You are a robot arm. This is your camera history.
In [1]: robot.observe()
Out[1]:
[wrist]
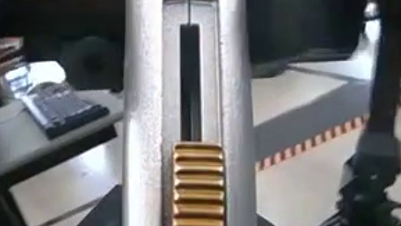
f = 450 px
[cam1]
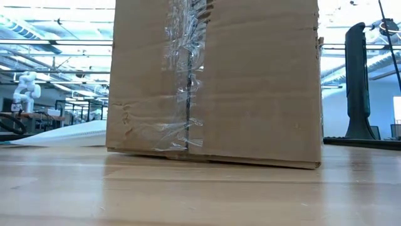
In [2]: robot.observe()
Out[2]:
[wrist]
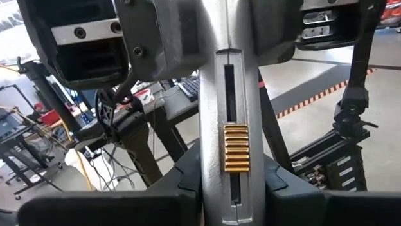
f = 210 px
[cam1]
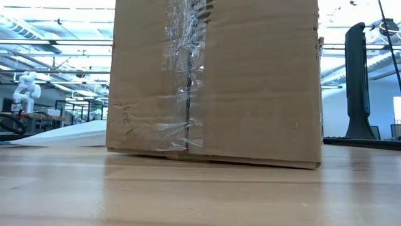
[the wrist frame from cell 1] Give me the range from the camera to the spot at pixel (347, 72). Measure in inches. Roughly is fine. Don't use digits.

One hundred thirty-five inches

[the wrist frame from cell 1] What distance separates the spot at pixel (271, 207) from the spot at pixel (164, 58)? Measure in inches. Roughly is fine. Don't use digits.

Eighty-seven inches

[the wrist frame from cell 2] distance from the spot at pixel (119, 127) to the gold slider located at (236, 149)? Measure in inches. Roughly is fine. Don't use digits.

Sixteen inches

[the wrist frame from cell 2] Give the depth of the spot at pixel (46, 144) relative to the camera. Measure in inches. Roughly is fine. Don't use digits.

One hundred forty-three inches

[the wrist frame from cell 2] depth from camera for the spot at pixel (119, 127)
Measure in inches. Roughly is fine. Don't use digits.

Seventeen inches

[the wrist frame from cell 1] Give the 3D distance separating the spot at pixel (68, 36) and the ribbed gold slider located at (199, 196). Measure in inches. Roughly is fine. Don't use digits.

Four inches

